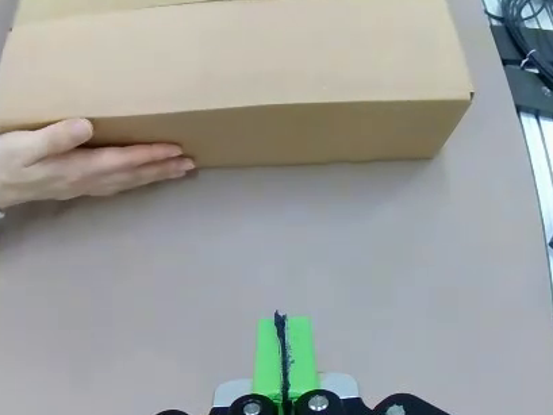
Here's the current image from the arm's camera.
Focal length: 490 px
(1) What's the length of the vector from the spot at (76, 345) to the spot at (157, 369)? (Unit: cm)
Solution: ~7.3 centimeters.
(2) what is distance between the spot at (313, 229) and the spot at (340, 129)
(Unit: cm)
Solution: ~8.9 centimeters.
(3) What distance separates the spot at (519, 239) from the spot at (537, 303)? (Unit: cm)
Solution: ~5.8 centimeters.
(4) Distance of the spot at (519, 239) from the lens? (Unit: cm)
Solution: ~39.4 centimeters.
